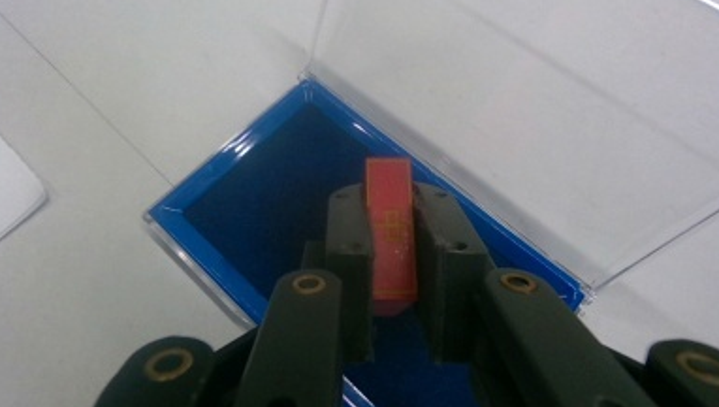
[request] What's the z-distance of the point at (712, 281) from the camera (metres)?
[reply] around 0.162 m
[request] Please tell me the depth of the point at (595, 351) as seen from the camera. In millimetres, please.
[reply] around 56 mm
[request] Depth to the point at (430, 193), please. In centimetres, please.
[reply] around 10.2 cm
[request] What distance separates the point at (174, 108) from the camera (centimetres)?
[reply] around 18.0 cm
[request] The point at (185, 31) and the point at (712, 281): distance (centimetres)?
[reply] around 25.4 cm
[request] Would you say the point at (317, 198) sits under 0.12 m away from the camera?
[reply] no
